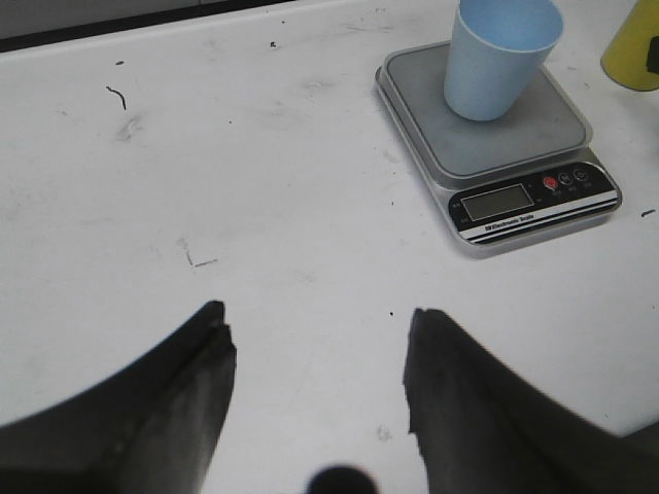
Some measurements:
The distance between the camera and the surface at (x=589, y=260) comes out to 15.7 inches.
The distance between the camera and the surface at (x=279, y=389) comes out to 13.2 inches.
The distance between the camera and the surface at (x=526, y=383) comes out to 3.4 inches.
The distance between the camera and the surface at (x=597, y=127) comes out to 18.7 inches.
The distance between the camera and the surface at (x=218, y=148) comes out to 17.2 inches.
The distance between the camera and the surface at (x=266, y=336) comes out to 13.9 inches.
The surface at (x=331, y=105) appears at a camera distance of 18.5 inches.
The real-world distance between the surface at (x=218, y=148) and the surface at (x=526, y=383) is approximately 15.2 inches.
